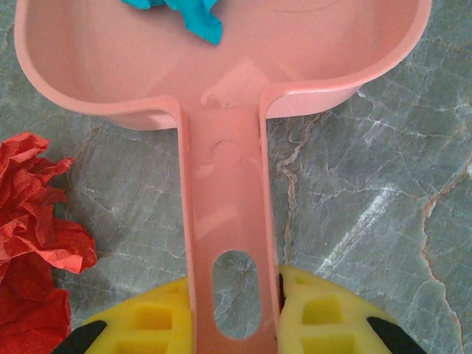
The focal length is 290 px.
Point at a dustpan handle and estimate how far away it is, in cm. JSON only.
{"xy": [222, 141], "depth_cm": 9.3}
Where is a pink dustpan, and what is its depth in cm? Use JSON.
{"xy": [120, 63], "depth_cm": 12.4}
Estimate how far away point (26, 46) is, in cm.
9.5
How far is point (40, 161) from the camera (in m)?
0.12
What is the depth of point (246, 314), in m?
0.13
